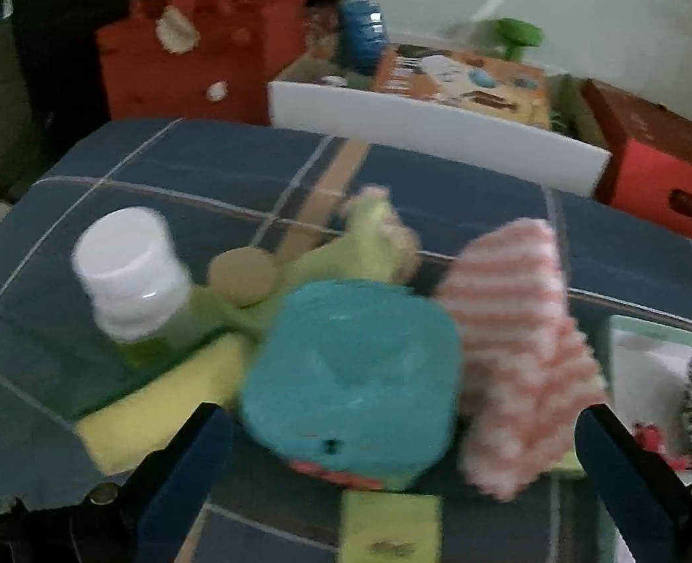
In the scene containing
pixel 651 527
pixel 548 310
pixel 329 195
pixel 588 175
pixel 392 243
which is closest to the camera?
pixel 651 527

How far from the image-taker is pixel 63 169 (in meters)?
0.388

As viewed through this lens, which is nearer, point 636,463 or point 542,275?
point 636,463

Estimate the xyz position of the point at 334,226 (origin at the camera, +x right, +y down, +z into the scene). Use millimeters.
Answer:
(-10, -44, 329)

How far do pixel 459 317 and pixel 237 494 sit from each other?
164 millimetres

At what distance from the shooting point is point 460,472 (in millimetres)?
204

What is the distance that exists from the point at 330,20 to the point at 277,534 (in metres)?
0.686

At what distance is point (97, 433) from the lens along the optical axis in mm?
145

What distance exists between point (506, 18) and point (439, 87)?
9.93 inches

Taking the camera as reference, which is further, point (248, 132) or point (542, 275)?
point (248, 132)

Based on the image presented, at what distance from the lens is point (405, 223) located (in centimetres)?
33.4

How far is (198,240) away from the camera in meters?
0.313

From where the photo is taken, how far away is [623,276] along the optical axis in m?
0.304

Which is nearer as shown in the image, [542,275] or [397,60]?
[542,275]

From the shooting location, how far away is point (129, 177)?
1.206 ft

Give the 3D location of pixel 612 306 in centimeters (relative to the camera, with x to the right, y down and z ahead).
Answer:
(21.5, 2.0, 28.1)

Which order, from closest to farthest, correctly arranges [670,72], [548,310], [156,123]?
[548,310] → [156,123] → [670,72]

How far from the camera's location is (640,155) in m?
0.409

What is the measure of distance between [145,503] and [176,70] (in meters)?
0.554

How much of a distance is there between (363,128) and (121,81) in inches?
14.95

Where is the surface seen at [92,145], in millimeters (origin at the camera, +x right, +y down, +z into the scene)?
(-323, -169, 422)

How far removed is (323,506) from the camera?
0.193m

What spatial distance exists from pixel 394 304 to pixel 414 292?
114 millimetres
